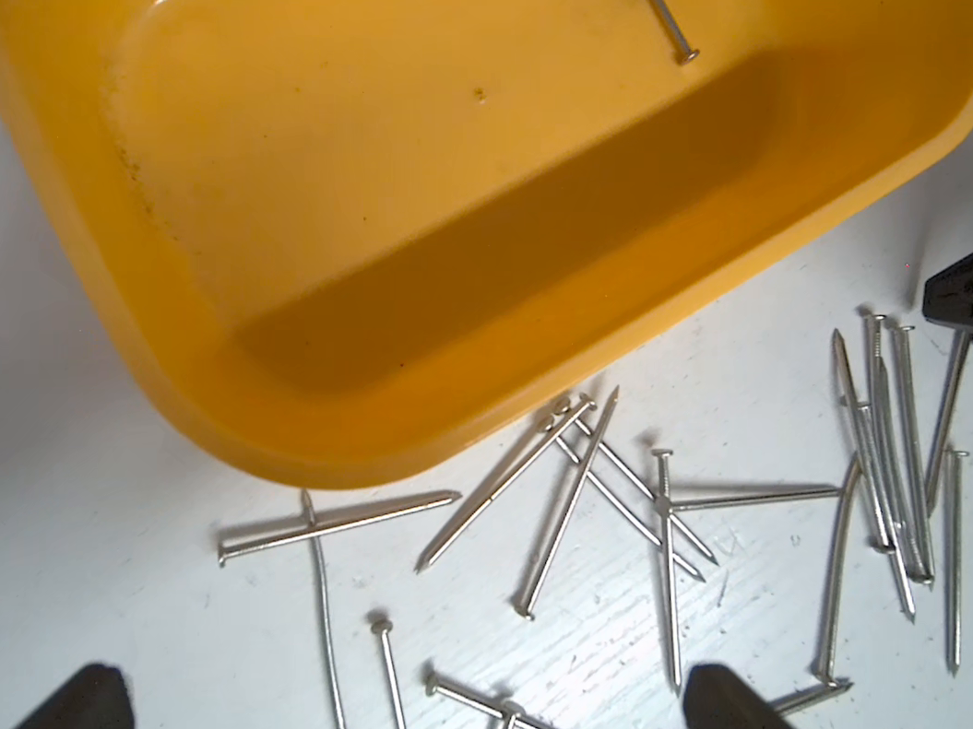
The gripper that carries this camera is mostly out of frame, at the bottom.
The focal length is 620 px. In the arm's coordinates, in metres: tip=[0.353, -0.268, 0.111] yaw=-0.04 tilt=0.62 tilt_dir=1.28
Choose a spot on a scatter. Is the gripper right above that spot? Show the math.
Scatter: pixel (571, 504)
Spot straight below the gripper: (357, 557)
Offset right in the image ~ 0.067 m
Offset up in the image ~ 0.015 m
Image right, in the arm's axes = (cos(yaw), sin(yaw)) = (cos(-0.04), sin(-0.04)) = (0.999, -0.040)
Image up, in the arm's axes = (-sin(yaw), cos(yaw)) = (0.040, 0.999)
Move = offset right * image right + offset up * image up = 0.067 * (0.999, -0.040) + 0.015 * (0.040, 0.999) = (0.068, 0.012) m
Target = tip + move = (0.353, -0.268) + (0.068, 0.012) = (0.421, -0.256) m
Distance to move = sqrt(0.068**2 + 0.012**2) = 0.069 m
Lined up (within 0.02 m)? 0.069 >= 0.02, so no
